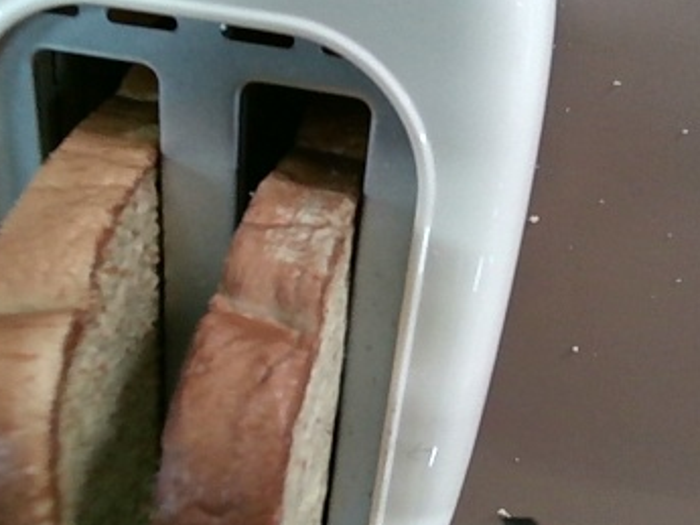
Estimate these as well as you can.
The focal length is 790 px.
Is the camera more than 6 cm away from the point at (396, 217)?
Yes.

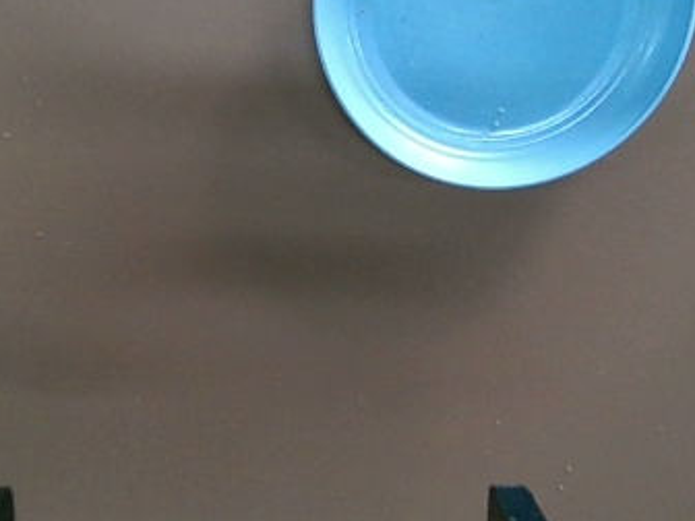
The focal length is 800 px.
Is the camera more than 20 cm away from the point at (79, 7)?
Yes.

